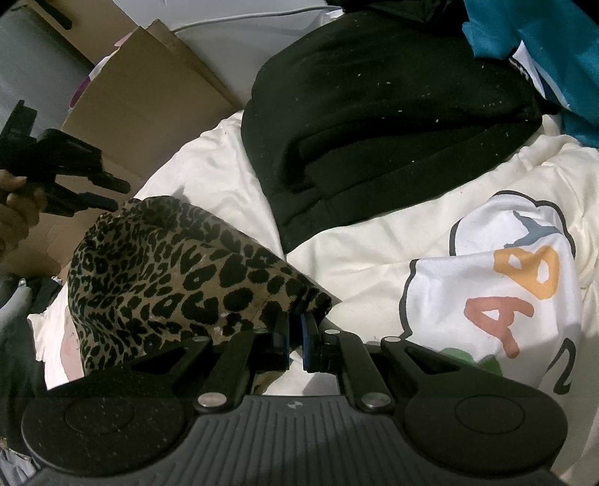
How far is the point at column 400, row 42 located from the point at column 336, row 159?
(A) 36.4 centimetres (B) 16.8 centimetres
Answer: (B) 16.8 centimetres
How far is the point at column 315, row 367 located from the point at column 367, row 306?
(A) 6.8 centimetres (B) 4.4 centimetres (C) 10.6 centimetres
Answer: (A) 6.8 centimetres
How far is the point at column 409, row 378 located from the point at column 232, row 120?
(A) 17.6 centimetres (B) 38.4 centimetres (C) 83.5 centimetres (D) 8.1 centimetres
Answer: (B) 38.4 centimetres
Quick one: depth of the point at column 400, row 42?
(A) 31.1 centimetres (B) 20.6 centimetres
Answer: (B) 20.6 centimetres
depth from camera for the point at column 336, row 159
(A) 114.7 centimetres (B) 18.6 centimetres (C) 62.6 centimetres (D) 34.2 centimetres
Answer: (B) 18.6 centimetres
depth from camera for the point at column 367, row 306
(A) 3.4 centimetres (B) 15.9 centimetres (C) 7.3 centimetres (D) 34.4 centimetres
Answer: (B) 15.9 centimetres
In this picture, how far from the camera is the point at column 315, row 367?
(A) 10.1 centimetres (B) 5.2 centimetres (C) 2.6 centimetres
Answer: (A) 10.1 centimetres
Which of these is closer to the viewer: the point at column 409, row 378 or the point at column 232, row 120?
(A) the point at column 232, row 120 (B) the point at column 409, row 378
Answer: (B) the point at column 409, row 378
